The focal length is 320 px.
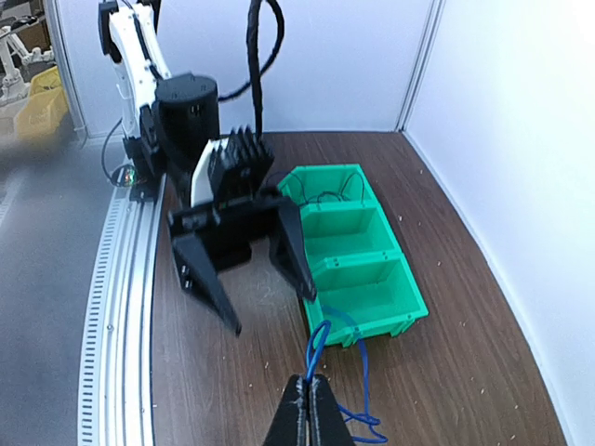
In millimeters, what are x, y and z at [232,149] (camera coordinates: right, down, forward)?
(-39, -41, 172)

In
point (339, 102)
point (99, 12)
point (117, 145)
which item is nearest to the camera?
point (99, 12)

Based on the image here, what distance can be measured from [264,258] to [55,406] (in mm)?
468

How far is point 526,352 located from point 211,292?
62.9 centimetres

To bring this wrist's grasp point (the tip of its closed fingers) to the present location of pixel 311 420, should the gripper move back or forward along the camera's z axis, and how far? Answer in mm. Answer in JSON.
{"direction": "back", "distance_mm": 22}

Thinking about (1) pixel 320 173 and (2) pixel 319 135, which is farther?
(2) pixel 319 135

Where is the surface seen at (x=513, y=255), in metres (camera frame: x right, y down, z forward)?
(0.466, 0.077, 0.585)

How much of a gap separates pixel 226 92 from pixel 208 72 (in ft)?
0.26

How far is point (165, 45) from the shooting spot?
66.2cm

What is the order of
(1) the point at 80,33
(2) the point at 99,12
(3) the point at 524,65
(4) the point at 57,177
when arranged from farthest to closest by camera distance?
(4) the point at 57,177 → (1) the point at 80,33 → (3) the point at 524,65 → (2) the point at 99,12

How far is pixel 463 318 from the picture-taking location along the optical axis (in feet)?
1.76

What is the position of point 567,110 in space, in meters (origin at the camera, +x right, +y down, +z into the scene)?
(0.488, -0.204, 0.410)

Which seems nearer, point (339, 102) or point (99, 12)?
point (99, 12)

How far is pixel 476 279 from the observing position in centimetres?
60.3

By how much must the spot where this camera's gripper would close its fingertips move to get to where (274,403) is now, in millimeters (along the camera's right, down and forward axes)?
(-42, 216, 321)

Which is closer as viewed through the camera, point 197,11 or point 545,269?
point 545,269

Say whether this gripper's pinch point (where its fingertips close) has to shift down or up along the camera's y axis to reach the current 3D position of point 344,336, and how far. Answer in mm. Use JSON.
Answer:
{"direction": "down", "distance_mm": 118}

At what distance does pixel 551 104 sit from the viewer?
1.455ft

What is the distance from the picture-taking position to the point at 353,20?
28.19 inches

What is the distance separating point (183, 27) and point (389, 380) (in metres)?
0.88

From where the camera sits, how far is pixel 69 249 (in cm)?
53.0

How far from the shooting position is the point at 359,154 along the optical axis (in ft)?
2.76

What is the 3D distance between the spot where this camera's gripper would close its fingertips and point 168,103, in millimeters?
225

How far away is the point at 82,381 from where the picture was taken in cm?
37.5

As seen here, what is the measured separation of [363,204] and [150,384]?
48.9 cm

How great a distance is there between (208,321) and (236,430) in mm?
184

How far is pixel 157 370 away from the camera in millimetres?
418
